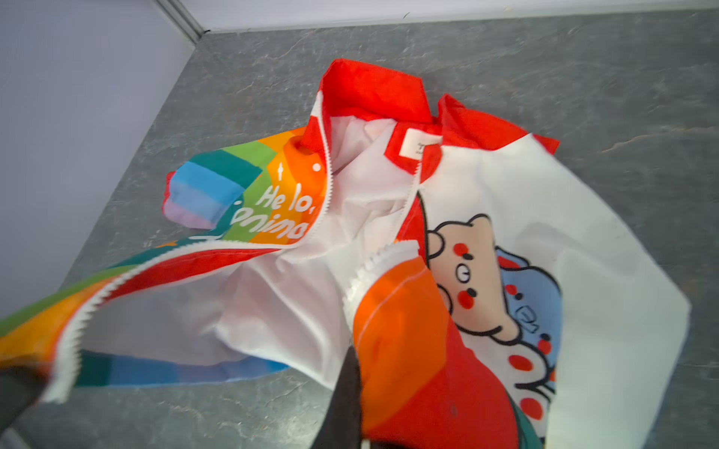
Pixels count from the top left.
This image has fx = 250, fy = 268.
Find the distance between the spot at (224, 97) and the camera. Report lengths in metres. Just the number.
0.471
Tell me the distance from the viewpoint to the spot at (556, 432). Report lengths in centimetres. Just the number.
19.6
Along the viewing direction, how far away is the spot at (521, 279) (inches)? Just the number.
8.4
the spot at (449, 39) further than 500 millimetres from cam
no
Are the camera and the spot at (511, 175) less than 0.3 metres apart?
yes
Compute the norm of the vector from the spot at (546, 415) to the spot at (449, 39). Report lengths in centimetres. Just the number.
42.0
